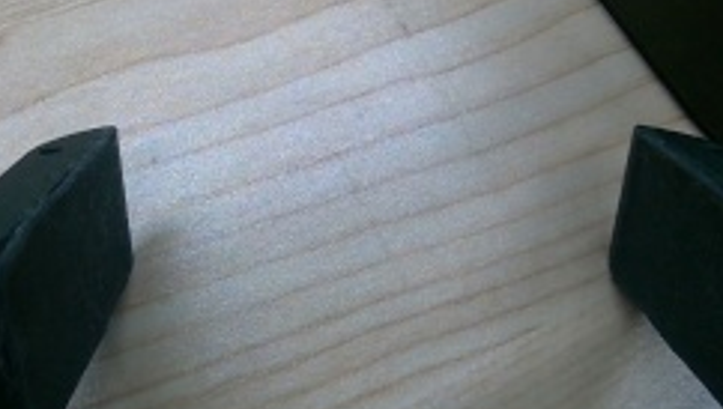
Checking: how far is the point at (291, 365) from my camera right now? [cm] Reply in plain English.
Seen from the camera, the point at (291, 365) lies at a depth of 9.6 cm.
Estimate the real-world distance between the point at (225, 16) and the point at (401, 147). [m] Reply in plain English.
Measured in 3D, the distance from the point at (225, 16) to the point at (401, 147) is 0.042 m.
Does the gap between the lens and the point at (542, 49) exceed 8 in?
no
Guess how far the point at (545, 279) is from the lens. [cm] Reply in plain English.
The z-distance from the camera to the point at (545, 279) is 10.4 cm.
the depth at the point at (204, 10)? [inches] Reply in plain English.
The estimated depth of the point at (204, 10) from the camera is 4.7 in.
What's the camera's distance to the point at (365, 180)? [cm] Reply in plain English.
The depth of the point at (365, 180) is 10.9 cm.
